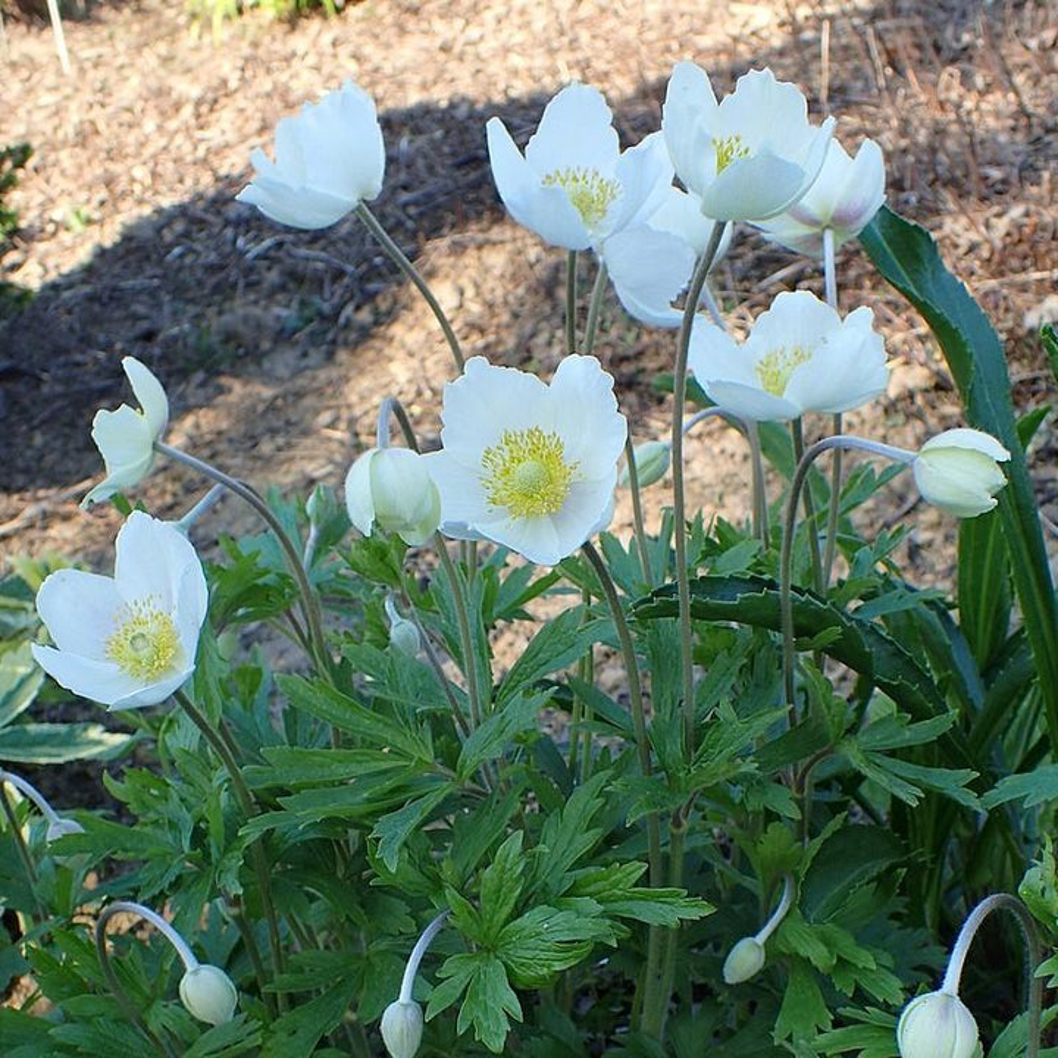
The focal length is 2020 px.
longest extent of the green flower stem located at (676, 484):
137 mm
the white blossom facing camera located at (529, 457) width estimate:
52 mm
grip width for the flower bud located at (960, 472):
23 mm
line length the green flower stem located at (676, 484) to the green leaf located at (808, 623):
75 mm
